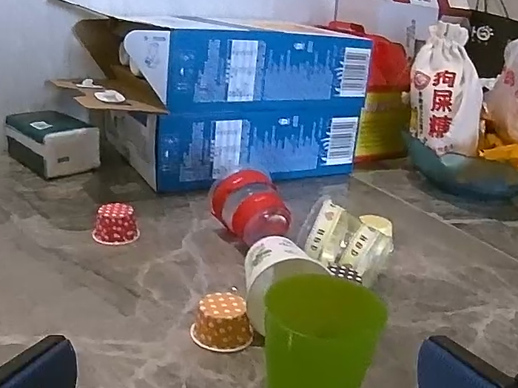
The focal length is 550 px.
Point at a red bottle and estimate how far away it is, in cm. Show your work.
Pixel: (249, 200)
Endpoints: (222, 224), (278, 193)
Apparent size = √((278 - 222)² + (224 - 193)²) = 64 px
Real size ≈ 6.7 cm
Distance from the camera = focal length · real size / apparent size = 550 · 6.7 / 64 = 57.6 cm
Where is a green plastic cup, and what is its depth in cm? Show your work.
Pixel: (321, 348)
Endpoints: (265, 351), (374, 351)
Apparent size = 374 - 265 = 109 px
Real size ≈ 6.5 cm
Distance from the camera = focal length · real size / apparent size = 550 · 6.5 / 109 = 32.8 cm
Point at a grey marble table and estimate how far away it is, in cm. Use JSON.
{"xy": [69, 252], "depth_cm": 53.1}
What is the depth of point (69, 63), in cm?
80.6
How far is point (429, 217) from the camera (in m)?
0.678
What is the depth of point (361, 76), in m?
0.764
